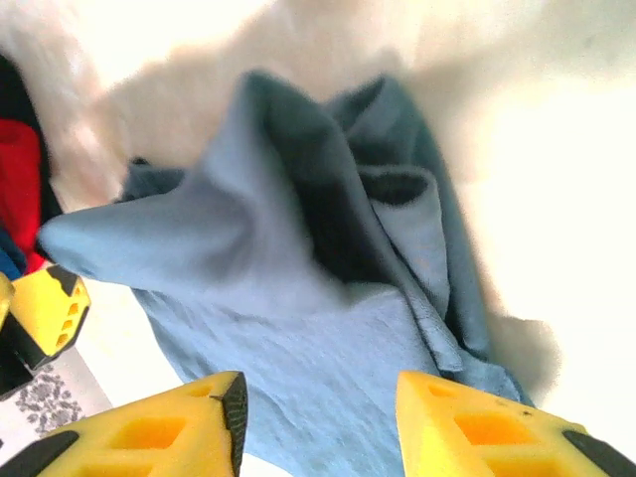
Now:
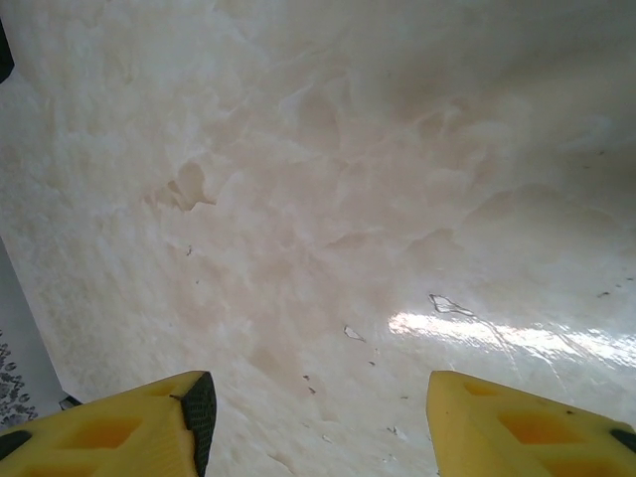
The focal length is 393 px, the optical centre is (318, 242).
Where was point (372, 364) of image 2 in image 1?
out of view
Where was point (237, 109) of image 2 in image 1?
hidden
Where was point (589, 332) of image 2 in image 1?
out of view
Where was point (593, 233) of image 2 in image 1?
out of view
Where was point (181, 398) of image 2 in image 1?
on the gripper
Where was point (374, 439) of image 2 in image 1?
out of view
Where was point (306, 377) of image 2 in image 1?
out of view
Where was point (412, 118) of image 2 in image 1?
hidden
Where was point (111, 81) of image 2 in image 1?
hidden
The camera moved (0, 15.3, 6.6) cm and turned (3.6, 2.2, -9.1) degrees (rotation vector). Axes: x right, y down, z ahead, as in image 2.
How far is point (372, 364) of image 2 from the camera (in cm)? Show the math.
In image 1: out of view, so can't triangulate
Depth ≈ 18.4 cm
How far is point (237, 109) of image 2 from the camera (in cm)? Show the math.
In image 1: hidden, so can't triangulate
Depth ≈ 18.6 cm
